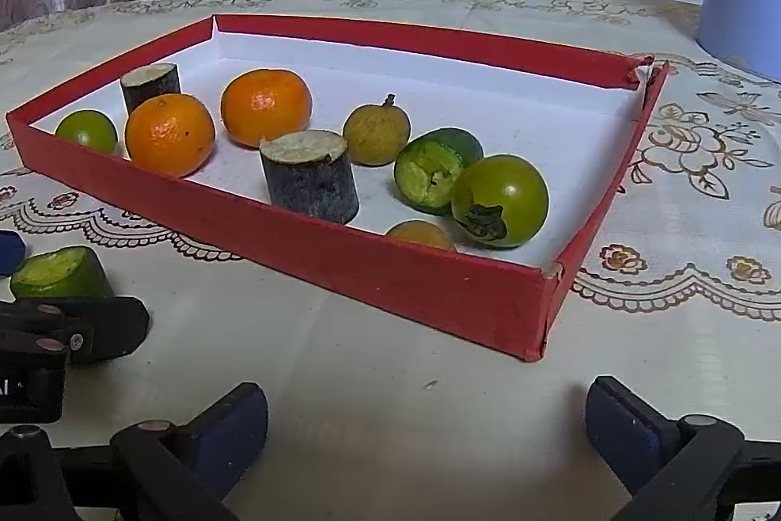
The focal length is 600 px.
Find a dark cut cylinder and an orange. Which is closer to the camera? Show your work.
Dark cut cylinder: pixel (307, 168), depth ≈ 21.0 cm
Orange: pixel (263, 104), depth ≈ 26.9 cm
Compare the depths: 21.0 < 26.9
Closer to the camera: dark cut cylinder
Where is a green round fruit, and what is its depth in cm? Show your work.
Location: (501, 193)
Endpoints: (471, 165), (532, 236)
Size in the image = √((532 − 471)² + (236 − 165)²) = 94 px
Actual size ≈ 3.2 cm
Depth = focal length × actual size / size in the image = 600 × 3.2 / 94 = 20.4 cm
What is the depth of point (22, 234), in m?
0.235
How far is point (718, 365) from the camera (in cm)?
17.1
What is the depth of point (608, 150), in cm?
27.5
